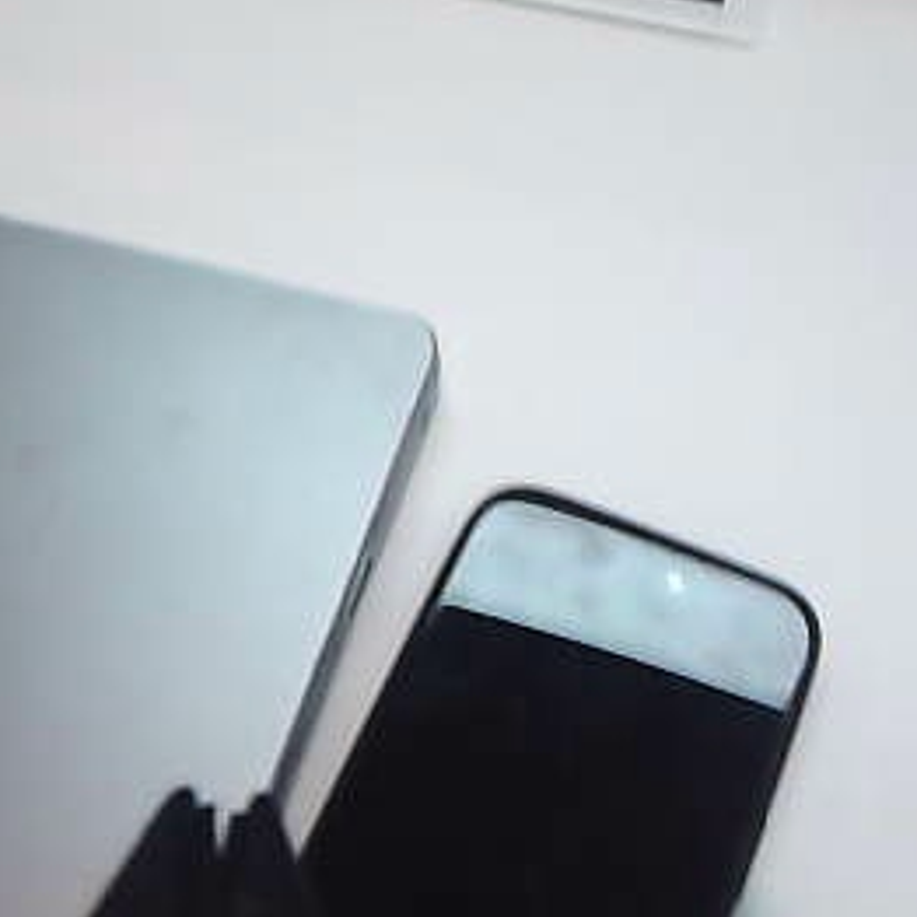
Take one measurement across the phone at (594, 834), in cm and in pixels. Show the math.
Actual span ≈ 8.1 cm
Edges: (355, 748), (743, 889)
Apparent span = √((743 - 355)² + (889 - 748)²) = 413 px
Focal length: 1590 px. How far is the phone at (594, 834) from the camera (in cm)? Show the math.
Distance = focal length · actual span / apparent span = 1590 · 8.1 / 413 = 31.2 cm
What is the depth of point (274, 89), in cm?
45.5
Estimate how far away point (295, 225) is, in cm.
42.6
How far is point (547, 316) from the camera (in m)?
0.401
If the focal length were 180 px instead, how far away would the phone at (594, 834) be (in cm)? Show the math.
Distance = focal length · actual span / apparent span = 180 · 8.1 / 413 = 3.5 cm
